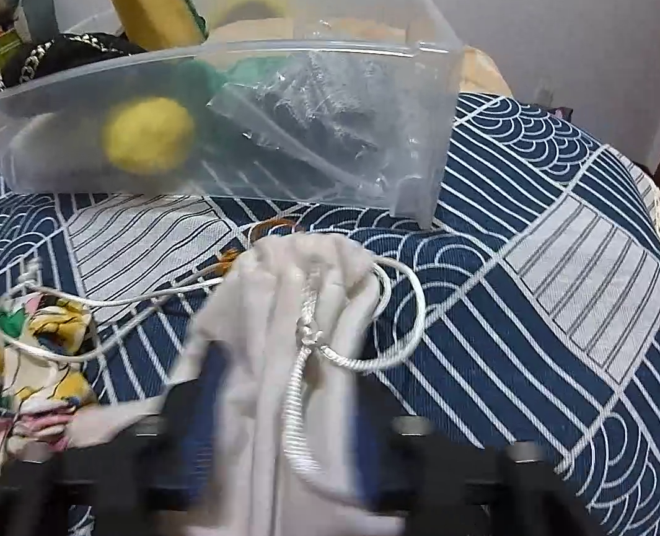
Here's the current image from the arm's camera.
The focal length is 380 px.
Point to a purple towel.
purple towel not visible
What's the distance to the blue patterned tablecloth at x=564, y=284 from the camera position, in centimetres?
around 13.4 cm
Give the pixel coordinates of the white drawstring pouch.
x=286, y=383
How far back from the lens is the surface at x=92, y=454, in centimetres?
around 6.1 cm
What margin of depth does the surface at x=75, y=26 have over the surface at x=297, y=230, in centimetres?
around 5.2 cm
